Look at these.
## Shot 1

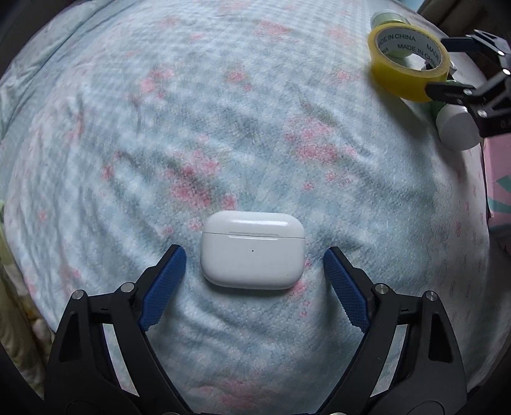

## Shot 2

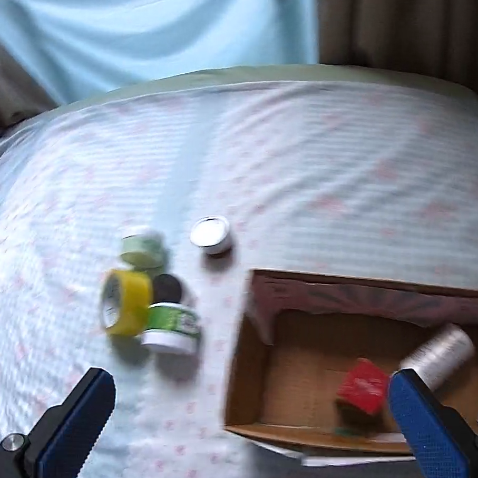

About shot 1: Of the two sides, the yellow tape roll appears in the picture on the right.
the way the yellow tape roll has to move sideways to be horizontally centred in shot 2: right.
